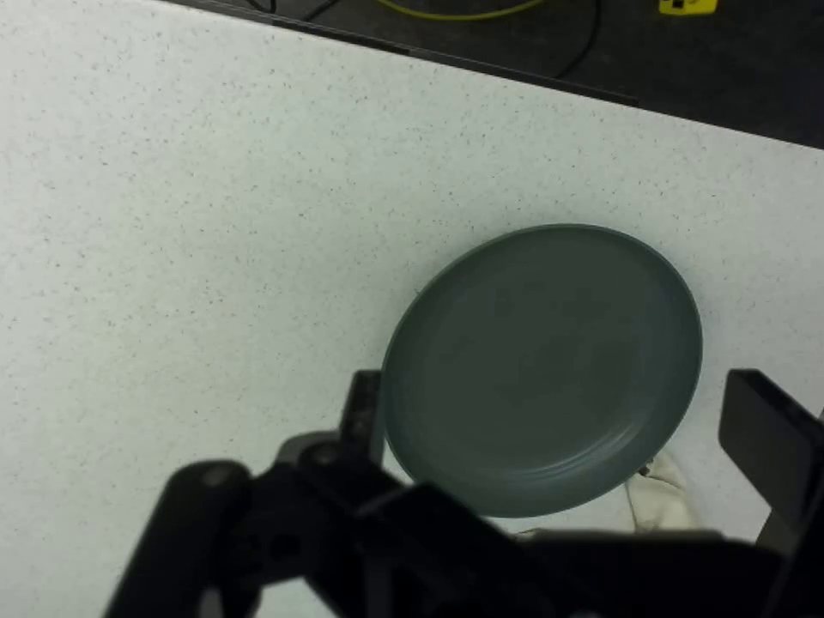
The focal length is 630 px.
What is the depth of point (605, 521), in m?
0.589
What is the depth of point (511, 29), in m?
1.243
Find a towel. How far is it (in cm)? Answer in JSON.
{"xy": [659, 502], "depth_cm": 56.8}
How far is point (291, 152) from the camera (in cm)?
41.2
